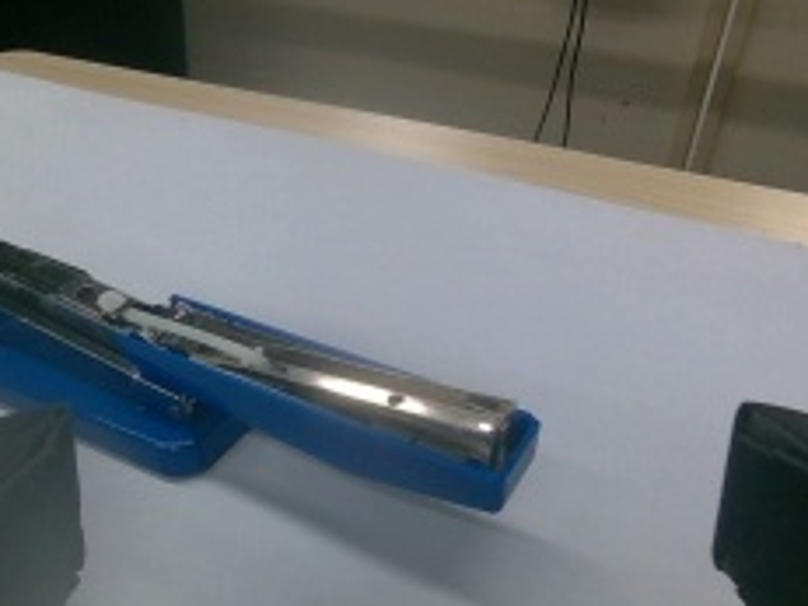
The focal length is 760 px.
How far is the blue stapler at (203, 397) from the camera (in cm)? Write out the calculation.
True span ≈ 4.7 cm
Endpoints: (176, 476), (233, 314)
Span in pixels = √((233 − 176)² + (476 − 314)²) = 172 px
Depth = focal length × true span ÷ span in pixels = 760 × 4.7 ÷ 172 = 20.8 cm
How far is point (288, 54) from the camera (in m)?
1.540
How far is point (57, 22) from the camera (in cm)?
105.3
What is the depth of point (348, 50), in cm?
148.3
